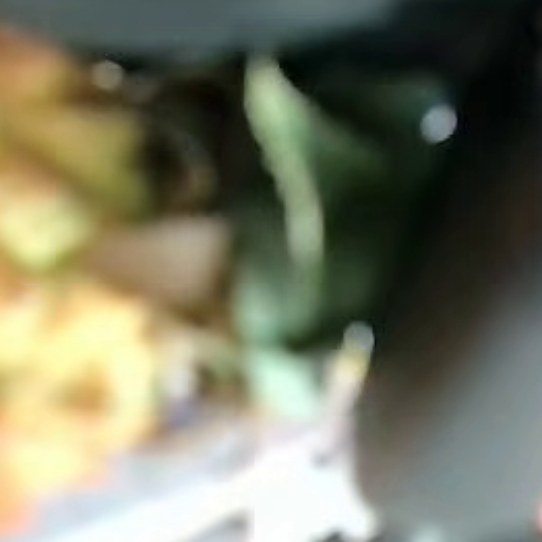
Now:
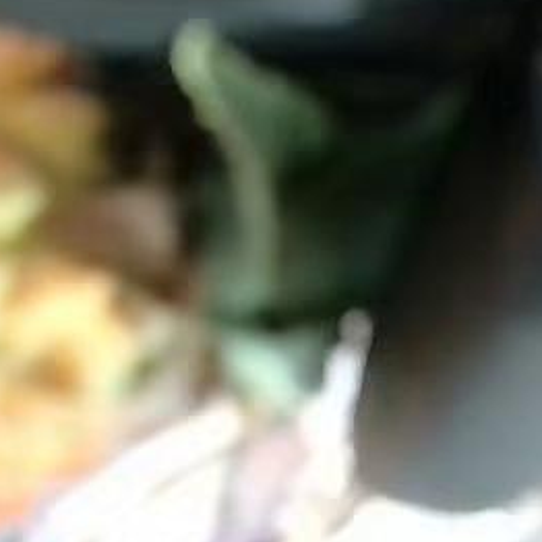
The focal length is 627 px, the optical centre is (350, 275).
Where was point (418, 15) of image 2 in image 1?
on the gripper
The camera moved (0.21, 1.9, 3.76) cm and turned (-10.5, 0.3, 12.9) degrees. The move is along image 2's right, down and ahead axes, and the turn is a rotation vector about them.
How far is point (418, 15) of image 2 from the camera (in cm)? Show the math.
Match in image 1: it moves with the camera, so can't triangulate
Depth ≈ 5.7 cm
